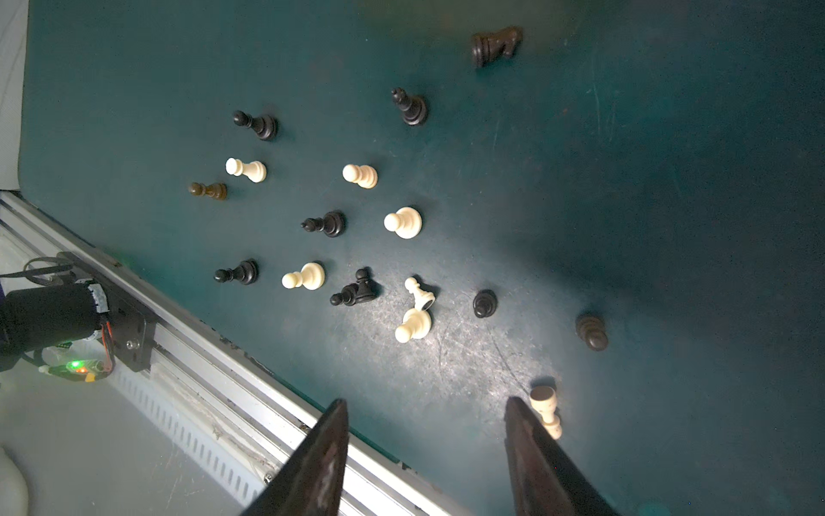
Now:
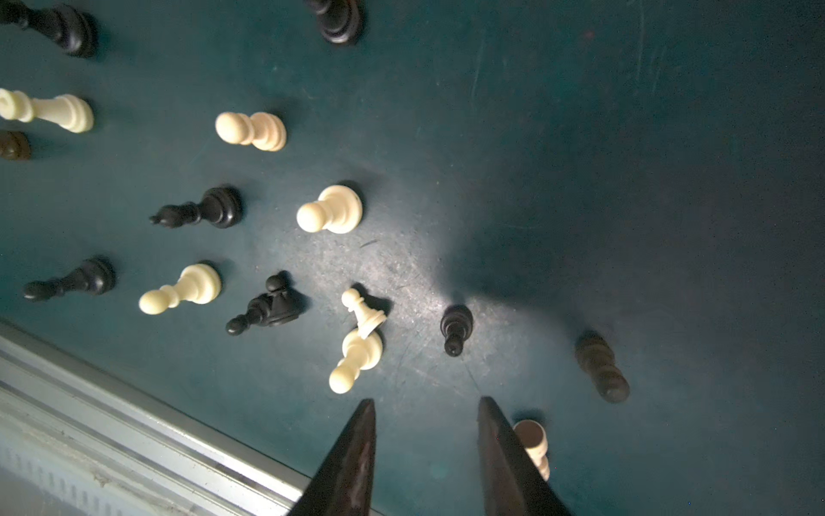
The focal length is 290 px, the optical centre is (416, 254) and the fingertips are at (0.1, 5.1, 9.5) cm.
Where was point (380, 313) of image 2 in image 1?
[430, 293]
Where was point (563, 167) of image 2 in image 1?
[555, 191]
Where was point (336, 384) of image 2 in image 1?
[400, 335]
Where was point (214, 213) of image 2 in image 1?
[330, 227]
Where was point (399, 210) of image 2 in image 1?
[446, 223]
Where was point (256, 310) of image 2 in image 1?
[347, 292]
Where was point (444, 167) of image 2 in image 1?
[475, 194]
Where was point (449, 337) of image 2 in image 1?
[479, 310]
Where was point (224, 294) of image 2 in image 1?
[326, 284]
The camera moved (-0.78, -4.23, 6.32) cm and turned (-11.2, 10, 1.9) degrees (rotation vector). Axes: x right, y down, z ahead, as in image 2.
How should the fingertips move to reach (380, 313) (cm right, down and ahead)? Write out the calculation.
Same point in image 1: (430, 293)
Lens distortion: small
With the camera's turn undone = (430, 293) rotated by (11.2, -10, -1.9) degrees = (379, 236)
Parallax in y = 236 − 313 = -77 px
Pixels from centre = 236 − 254 = -18 px
Depth = (focal length × move down − pixels from centre × move ahead) / parallax = (290 × (-4.23) − (-18) × 6.32) / (-77) = (-1226.7 − (-113.76)) / (-77) = -1112.94 / (-77) = 14.5 cm
Right of the camera ≈ -1.8 cm
Down from the camera ≈ 2.8 cm
From the fingertips = (right, down, depth) − fingertips = (-1.8, 2.8, 14.5) − (0.1, 5.1, 9.5) = (-1.9, -2.3, 5.0) cm
Between the fingers? no
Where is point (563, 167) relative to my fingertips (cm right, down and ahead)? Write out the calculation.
Same point in image 1: (555, 191)
Lens distortion: small
With the camera's turn undone = (555, 191) rotated by (11.2, -10, -1.9) degrees = (500, 131)
Parallax in x = 500 − 563 = -63 px
Pixels from centre = 500 − 416 = 84 px
Depth = (focal length × move right − pixels from centre × move ahead) / parallax = (290 × (-0.78) − 84 × 6.32) / (-63) = (-226.2 − 530.88) / (-63) = -757.08 / (-63) = 12.0 cm
Right of the camera ≈ 6.1 cm
Down from the camera ≈ -3.3 cm
From the fingertips = (right, down, depth) − fingertips = (6.1, -3.3, 12.0) − (0.1, 5.1, 9.5) = (6.0, -8.4, 2.5) cm
Between the fingers? no
